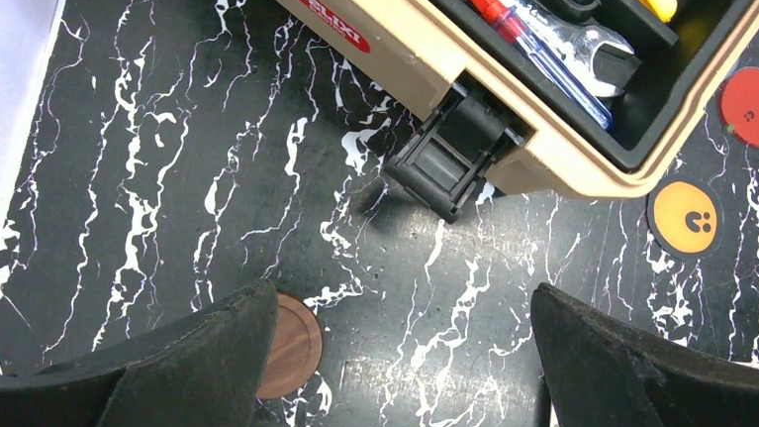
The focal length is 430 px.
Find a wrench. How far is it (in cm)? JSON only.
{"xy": [576, 42], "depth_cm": 27.1}
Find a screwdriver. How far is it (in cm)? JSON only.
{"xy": [500, 15], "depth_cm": 25.3}
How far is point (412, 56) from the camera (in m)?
0.220
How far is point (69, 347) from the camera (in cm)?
34.1
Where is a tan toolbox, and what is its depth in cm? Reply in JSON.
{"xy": [413, 39], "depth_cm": 21.4}
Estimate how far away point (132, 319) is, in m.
0.349
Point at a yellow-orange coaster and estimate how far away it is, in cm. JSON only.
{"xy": [684, 203], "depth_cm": 42.8}
